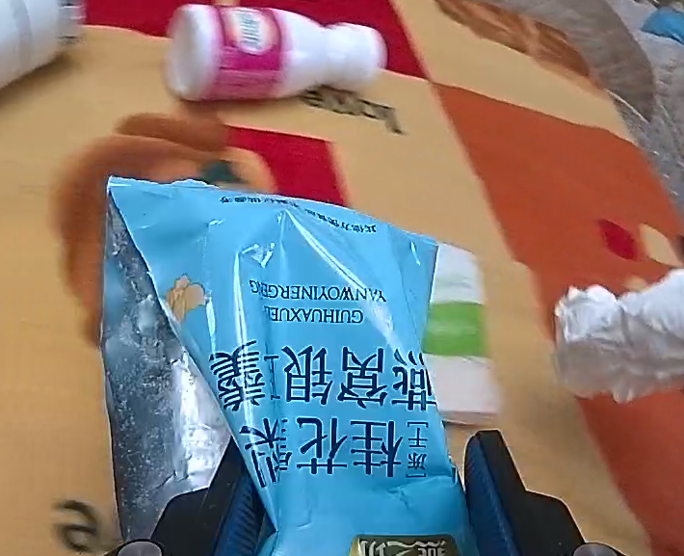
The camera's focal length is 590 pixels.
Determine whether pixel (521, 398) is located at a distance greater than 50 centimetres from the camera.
no
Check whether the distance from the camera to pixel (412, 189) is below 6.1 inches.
no
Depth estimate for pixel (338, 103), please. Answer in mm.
324 millimetres
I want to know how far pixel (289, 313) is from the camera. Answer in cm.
11.5 centimetres
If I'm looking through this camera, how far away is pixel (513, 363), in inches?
9.6 inches
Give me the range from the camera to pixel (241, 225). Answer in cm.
12.0 centimetres
